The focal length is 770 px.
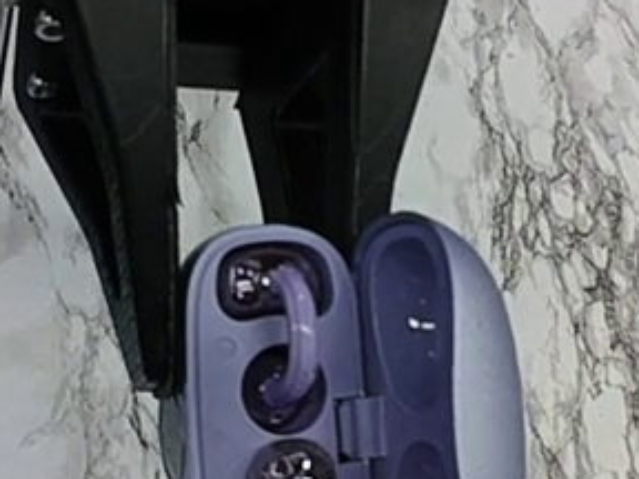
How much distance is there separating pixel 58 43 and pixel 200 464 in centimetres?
7.5

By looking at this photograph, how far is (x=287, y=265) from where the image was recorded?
0.11 metres

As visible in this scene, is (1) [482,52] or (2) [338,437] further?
(1) [482,52]

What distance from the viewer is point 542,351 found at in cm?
45.0

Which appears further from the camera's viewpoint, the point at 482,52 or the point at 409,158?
the point at 482,52

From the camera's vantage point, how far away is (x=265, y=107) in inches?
6.23

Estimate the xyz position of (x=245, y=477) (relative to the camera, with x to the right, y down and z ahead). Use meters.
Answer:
(-0.010, 0.033, 0.104)

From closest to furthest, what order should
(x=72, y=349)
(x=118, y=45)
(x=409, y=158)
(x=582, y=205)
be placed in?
(x=118, y=45) → (x=72, y=349) → (x=409, y=158) → (x=582, y=205)

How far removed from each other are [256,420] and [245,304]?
0.055 ft

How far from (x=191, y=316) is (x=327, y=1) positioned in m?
0.06

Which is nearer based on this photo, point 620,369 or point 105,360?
point 105,360

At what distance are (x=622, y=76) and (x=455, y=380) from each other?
58.4 cm

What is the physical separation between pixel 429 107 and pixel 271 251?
0.39 m

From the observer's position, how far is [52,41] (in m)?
0.12

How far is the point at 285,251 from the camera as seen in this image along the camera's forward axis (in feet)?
0.38

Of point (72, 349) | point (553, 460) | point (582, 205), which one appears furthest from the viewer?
point (582, 205)

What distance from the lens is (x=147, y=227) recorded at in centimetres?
10.8

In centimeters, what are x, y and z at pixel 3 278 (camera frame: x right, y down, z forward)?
(-14.4, 1.8, 32.9)

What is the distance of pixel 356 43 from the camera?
0.401 feet

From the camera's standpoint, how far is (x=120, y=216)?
107 millimetres

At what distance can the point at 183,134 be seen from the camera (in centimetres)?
40.0

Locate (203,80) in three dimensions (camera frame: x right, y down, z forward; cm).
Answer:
(-2.6, -3.5, 16.7)
